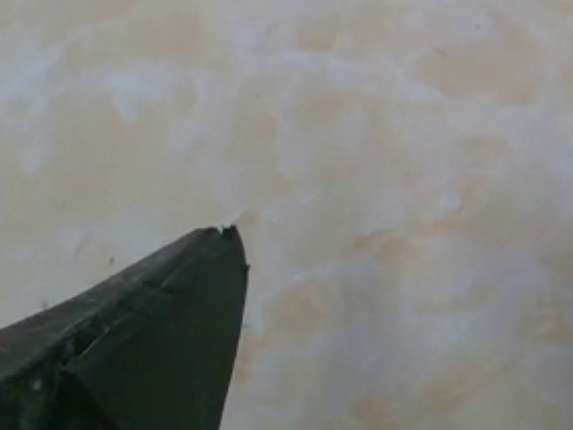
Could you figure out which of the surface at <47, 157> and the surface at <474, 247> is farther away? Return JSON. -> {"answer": "surface at <47, 157>"}
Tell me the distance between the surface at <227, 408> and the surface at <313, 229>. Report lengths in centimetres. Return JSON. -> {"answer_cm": 4.6}
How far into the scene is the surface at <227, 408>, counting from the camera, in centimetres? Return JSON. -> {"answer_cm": 21.5}
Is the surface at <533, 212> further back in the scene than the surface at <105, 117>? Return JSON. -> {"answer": false}
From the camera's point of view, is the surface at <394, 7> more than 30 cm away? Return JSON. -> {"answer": false}
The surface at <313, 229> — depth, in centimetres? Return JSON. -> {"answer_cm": 22.7}
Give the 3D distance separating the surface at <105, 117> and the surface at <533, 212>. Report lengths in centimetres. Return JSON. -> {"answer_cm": 11.7}
